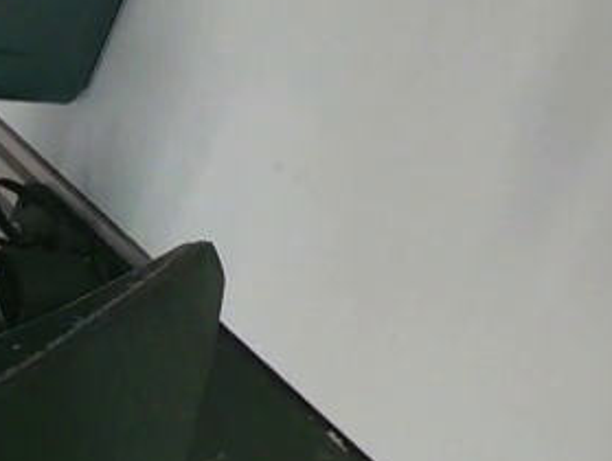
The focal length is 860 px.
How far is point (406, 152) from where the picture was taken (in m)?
0.424

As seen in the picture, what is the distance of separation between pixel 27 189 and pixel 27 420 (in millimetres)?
527

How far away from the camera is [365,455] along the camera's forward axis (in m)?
0.438

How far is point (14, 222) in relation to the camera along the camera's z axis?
0.634 metres

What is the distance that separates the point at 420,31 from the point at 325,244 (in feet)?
0.399

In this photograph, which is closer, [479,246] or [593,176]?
[593,176]

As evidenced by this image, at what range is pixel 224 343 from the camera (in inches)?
19.95

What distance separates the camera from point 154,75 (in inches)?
21.98

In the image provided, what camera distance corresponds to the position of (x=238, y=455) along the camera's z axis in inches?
19.46

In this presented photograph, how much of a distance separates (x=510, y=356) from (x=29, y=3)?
34.6 centimetres

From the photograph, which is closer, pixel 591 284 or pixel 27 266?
pixel 591 284

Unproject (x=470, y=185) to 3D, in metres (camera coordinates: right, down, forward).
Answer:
(0.077, -0.021, 0.398)

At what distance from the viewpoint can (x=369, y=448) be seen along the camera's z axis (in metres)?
0.437

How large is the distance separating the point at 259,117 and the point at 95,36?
0.147 metres

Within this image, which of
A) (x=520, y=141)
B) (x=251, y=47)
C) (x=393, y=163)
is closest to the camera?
(x=520, y=141)

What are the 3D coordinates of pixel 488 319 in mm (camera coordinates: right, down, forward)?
(84, 41, 391)

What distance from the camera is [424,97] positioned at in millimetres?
417

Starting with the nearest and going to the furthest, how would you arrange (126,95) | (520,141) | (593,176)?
(593,176), (520,141), (126,95)

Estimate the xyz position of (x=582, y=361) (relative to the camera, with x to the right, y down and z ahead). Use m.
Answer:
(0.118, 0.056, 0.358)

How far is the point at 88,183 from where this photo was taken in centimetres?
60.1

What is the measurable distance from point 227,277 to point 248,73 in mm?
117

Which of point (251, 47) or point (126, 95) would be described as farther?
point (126, 95)

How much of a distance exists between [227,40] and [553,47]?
21.4 centimetres
